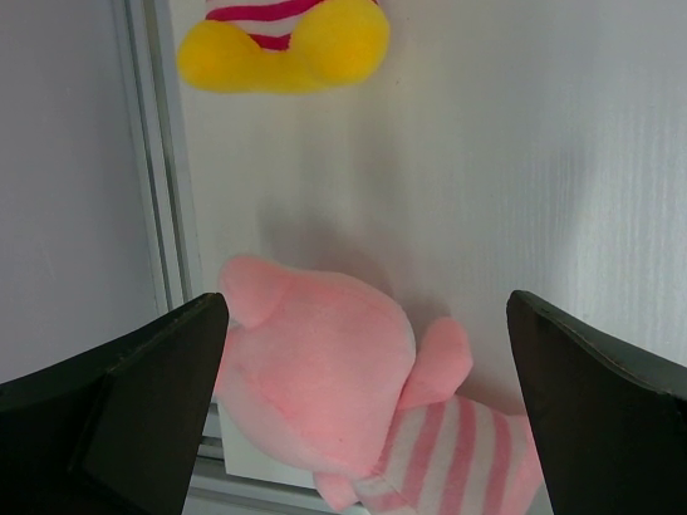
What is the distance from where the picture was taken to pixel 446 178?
0.853 feet

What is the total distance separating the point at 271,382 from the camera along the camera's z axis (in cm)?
22.7

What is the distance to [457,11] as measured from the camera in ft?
0.779

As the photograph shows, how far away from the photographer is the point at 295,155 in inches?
11.20

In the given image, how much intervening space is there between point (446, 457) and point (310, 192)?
0.158 m

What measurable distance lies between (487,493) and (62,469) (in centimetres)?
20.2

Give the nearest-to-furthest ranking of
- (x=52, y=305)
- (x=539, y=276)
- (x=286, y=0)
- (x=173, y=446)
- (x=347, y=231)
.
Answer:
1. (x=173, y=446)
2. (x=286, y=0)
3. (x=539, y=276)
4. (x=347, y=231)
5. (x=52, y=305)

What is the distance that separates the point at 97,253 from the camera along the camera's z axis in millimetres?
340

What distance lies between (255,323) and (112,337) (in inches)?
6.82

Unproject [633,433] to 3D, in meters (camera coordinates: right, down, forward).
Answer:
(0.047, 0.029, 0.078)

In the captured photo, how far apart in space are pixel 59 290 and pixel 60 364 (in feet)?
0.829

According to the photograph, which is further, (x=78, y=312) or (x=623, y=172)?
(x=78, y=312)

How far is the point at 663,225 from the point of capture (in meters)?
0.231

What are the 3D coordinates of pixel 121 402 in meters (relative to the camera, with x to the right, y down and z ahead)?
(-0.040, 0.026, 0.090)

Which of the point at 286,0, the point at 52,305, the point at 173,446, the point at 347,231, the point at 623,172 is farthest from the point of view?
the point at 52,305

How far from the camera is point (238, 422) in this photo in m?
0.252

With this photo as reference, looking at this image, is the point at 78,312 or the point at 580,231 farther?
the point at 78,312

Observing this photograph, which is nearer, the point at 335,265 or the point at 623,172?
the point at 623,172

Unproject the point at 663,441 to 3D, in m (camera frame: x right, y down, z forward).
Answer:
(0.047, 0.027, 0.070)

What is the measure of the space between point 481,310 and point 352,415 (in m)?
0.097

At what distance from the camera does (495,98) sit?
242 mm

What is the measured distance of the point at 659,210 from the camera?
0.755ft

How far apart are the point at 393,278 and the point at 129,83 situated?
230 mm
